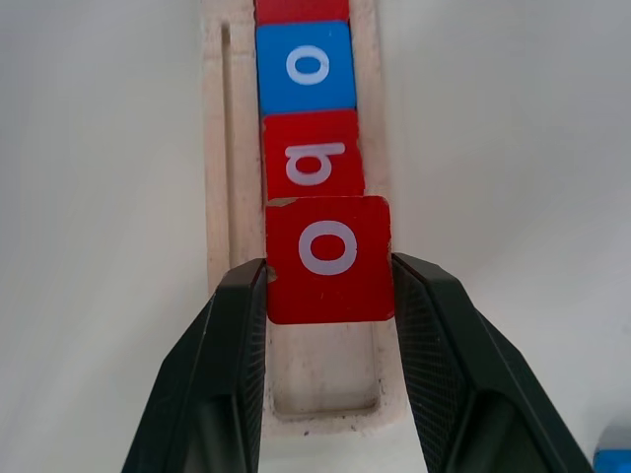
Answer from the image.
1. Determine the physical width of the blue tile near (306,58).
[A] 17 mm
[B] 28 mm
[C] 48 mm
[B] 28 mm
